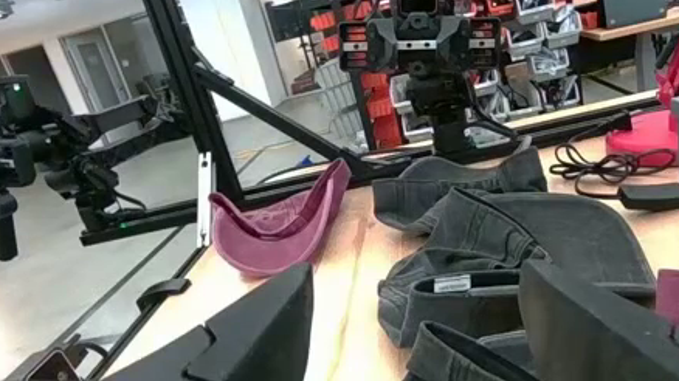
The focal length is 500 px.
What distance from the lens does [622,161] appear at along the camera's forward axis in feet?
1.852

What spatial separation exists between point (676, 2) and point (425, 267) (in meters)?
2.469

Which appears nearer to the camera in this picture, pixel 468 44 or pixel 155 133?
pixel 468 44

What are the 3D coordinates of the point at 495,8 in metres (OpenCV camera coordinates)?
(0.713, -0.832, 2.252)

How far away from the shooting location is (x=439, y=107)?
2.386 ft

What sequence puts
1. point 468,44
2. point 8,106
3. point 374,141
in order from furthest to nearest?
1. point 374,141
2. point 8,106
3. point 468,44

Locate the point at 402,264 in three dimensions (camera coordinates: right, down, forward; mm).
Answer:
(58, 68, 460)

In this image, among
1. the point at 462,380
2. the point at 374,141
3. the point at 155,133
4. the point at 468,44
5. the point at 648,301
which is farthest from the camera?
the point at 374,141

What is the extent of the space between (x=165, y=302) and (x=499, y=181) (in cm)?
40.0

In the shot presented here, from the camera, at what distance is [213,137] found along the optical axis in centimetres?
78.7

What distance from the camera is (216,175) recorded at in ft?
2.622

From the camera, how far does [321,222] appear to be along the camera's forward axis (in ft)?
2.003

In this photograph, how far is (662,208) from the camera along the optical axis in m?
0.461

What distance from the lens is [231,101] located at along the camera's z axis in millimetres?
767

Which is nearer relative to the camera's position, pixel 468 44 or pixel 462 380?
pixel 462 380

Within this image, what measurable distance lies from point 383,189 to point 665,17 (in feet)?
6.963

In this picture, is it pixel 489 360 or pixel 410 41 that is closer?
pixel 489 360

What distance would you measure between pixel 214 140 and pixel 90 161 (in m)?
0.223

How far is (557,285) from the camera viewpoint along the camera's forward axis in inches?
3.42

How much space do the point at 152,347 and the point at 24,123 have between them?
1.417 feet

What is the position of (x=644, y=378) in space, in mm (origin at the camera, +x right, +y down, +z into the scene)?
(40, 25, 63)

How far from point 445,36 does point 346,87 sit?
244.4cm

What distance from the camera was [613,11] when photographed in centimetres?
214.3
